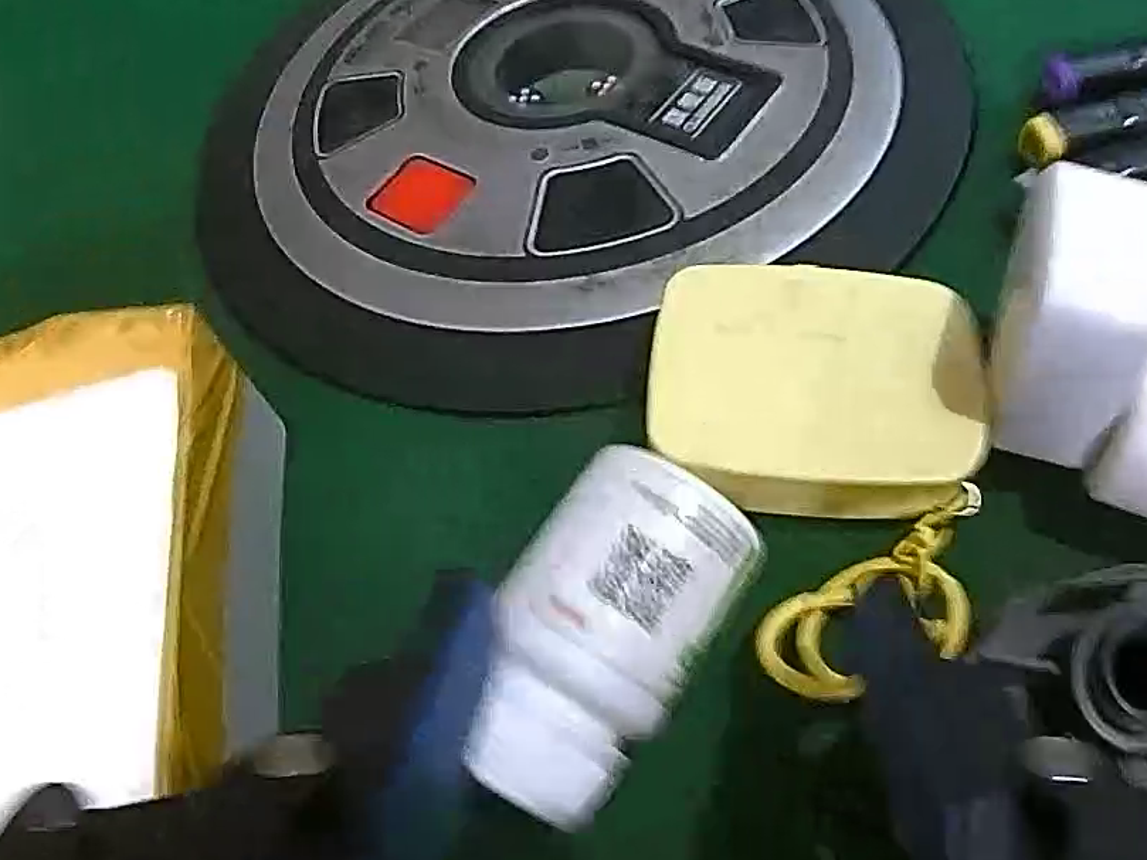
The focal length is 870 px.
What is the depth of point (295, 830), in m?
0.066
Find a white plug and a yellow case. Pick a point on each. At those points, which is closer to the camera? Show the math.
White plug: pixel (1076, 319), depth: about 13.1 cm
Yellow case: pixel (814, 390), depth: about 15.9 cm
Compare the depths: 13.1 < 15.9
Closer: white plug
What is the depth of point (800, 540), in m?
0.163
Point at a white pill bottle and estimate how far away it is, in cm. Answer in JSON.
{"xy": [616, 631], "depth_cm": 12.4}
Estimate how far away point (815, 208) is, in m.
0.208
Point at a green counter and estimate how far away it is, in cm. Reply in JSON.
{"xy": [119, 121], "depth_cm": 26.0}
